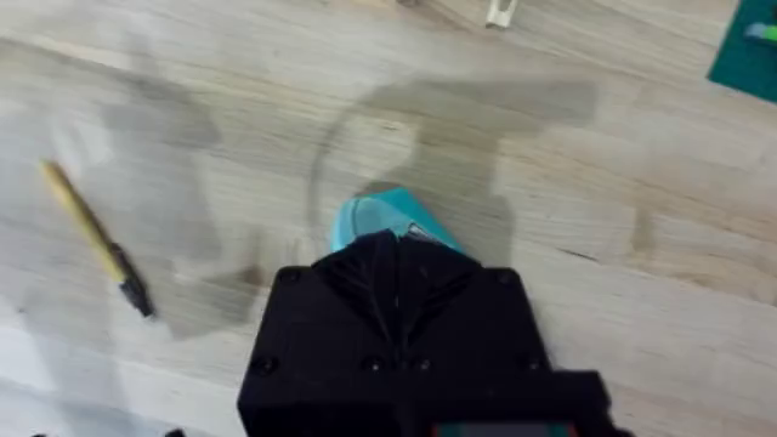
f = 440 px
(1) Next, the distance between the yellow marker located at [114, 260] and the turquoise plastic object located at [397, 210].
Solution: 9.1 inches.
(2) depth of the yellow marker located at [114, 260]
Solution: 13.8 inches.
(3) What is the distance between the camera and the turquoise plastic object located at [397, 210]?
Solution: 12.2 inches.
